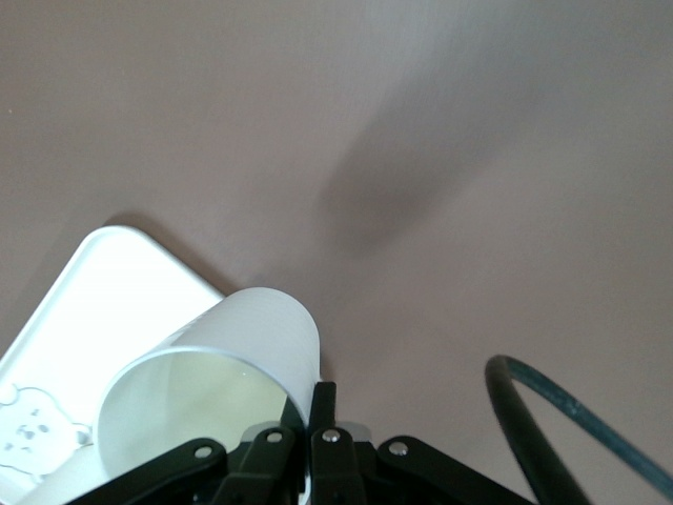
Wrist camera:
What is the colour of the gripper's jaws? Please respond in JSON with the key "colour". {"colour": "black"}
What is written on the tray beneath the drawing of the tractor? The drawing is of a cartoon animal, not a tractor.
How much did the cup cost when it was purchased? The photo cannot show its price.
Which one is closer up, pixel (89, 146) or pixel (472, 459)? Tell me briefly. Of the two, pixel (89, 146) and pixel (472, 459), the one nearest the camera is pixel (89, 146).
